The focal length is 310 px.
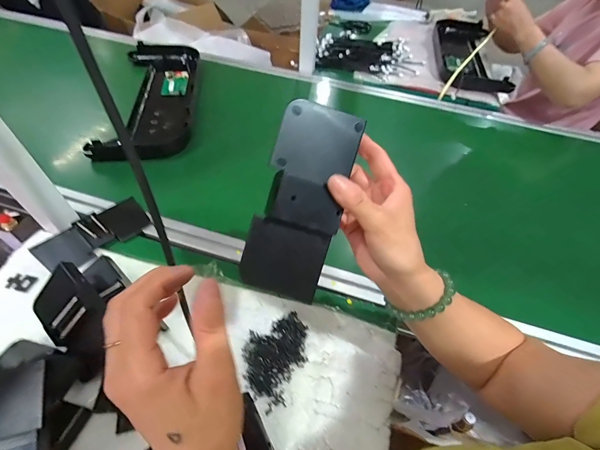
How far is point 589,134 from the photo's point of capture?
2.621ft

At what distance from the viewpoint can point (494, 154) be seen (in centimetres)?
91.2

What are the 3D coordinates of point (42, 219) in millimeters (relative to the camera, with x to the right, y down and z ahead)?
(-399, -8, 485)

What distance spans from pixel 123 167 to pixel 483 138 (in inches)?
36.66

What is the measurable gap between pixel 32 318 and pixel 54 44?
1316mm

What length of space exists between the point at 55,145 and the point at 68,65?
350 mm

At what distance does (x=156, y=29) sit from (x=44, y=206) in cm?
145.9

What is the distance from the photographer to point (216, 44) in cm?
154.1

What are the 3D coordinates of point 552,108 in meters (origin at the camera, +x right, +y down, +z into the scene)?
(0.704, -0.324, 0.852)

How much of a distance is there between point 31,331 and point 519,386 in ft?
1.90

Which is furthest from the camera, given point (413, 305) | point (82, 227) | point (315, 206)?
point (82, 227)

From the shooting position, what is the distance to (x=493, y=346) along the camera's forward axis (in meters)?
0.31

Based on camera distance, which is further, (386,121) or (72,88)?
(72,88)

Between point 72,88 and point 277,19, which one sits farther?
point 277,19

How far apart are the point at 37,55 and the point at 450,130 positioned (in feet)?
5.09

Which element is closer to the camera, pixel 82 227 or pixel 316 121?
pixel 316 121

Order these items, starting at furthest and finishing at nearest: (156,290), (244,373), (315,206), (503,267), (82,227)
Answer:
(503,267)
(82,227)
(244,373)
(315,206)
(156,290)

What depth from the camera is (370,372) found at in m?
0.40

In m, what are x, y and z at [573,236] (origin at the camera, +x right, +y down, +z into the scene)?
(0.795, 0.034, 0.876)

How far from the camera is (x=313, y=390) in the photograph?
378mm

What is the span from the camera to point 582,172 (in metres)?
0.85

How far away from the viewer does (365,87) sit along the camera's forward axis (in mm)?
916

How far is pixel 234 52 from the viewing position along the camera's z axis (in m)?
1.52
